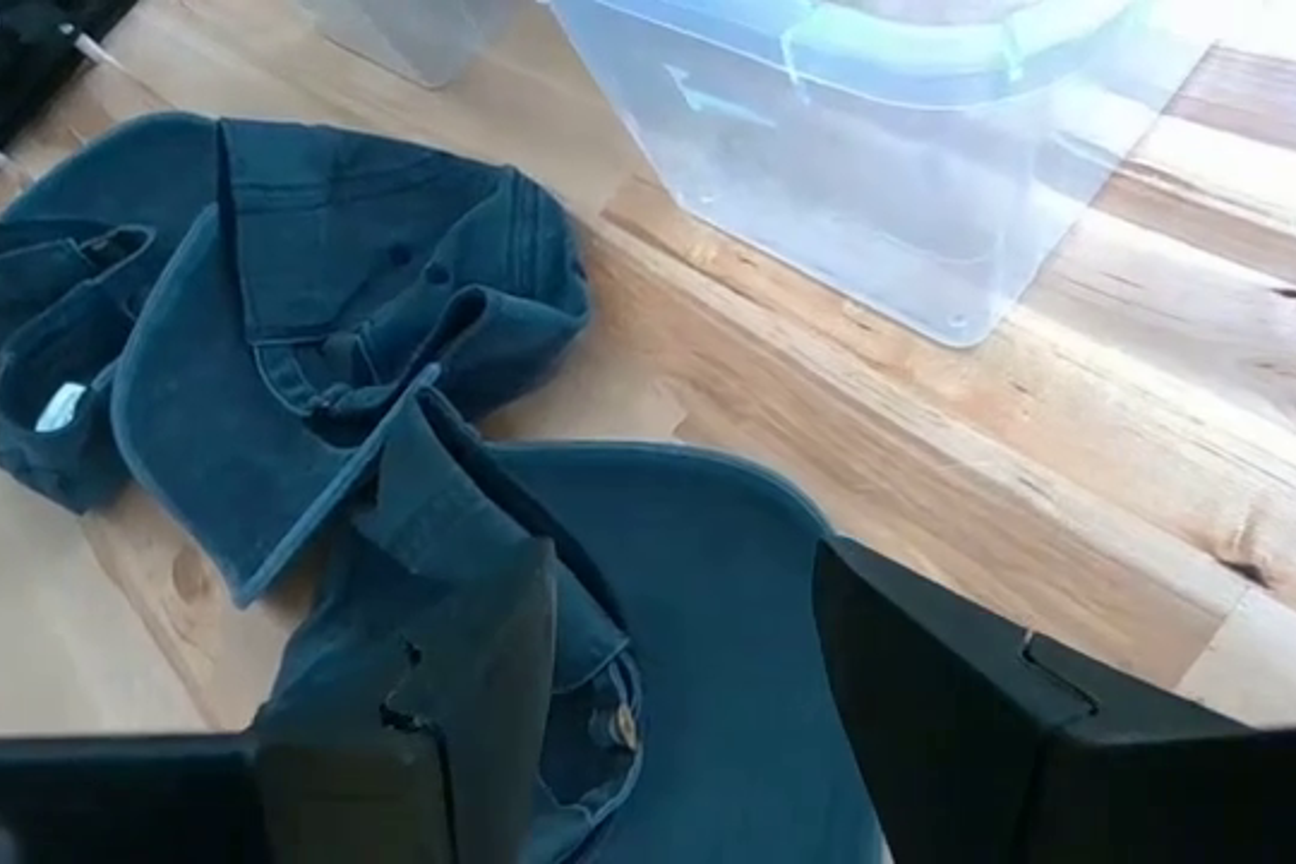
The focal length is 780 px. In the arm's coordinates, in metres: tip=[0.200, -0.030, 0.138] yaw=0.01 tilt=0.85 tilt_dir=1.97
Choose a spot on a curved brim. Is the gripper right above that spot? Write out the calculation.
Curved brim: at (697, 529)
Going straight down, the gripper lands at: (857, 676)
Offset right in the picture ≈ -0.041 m
Offset up in the picture ≈ 0.045 m
Picture right, in the arm's axes = (cos(yaw), sin(yaw)) = (cos(0.01), sin(0.01)) = (1.000, 0.010)
Picture up, in the arm's axes = (-sin(yaw), cos(yaw)) = (-0.010, 1.000)
Move = offset right × picture right + offset up × picture up = -0.041 × (1.000, 0.010) + 0.045 × (-0.010, 1.000) = (-0.041, 0.045) m
Target = tip + move = (0.200, -0.030) + (-0.041, 0.045) = (0.159, 0.015) m
Distance to move = √((-0.041)² + 0.045²) = 0.061 m
Lined up (within 0.02 m)? 0.061 ≥ 0.02, so no
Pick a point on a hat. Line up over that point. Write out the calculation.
Hat: at (222, 284)
Going straight down, the gripper lands at: (857, 676)
Offset right in the picture ≈ -0.243 m
Offset up in the picture ≈ 0.170 m
Picture right, in the arm's axes = (cos(yaw), sin(yaw)) = (cos(0.01), sin(0.01)) = (1.000, 0.010)
Picture up, in the arm's axes = (-sin(yaw), cos(yaw)) = (-0.010, 1.000)
Move = offset right × picture right + offset up × picture up = -0.243 × (1.000, 0.010) + 0.170 × (-0.010, 1.000) = (-0.245, 0.168) m
Target = tip + move = (0.200, -0.030) + (-0.245, 0.168) = (-0.045, 0.138) m
Distance to move = √((-0.245)² + 0.168²) = 0.297 m
Lined up to begin with (within 0.02 m)? 0.297 ≥ 0.02, so no
